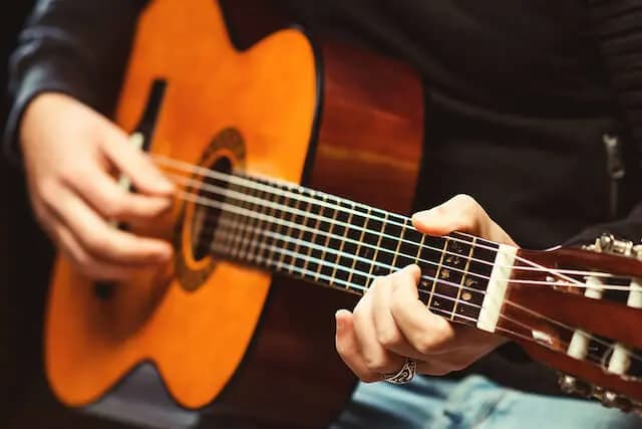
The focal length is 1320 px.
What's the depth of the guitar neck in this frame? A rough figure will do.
The distance between the lens and the guitar neck is 4 feet.
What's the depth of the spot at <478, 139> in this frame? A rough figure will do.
The distance between the lens and the spot at <478, 139> is 5 feet.
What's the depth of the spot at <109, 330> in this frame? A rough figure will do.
The distance between the lens and the spot at <109, 330> is 5 feet.
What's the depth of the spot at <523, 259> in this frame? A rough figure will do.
The distance between the lens and the spot at <523, 259> is 4 feet.
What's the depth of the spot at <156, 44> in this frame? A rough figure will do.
The distance between the lens and the spot at <156, 44> is 6 feet.
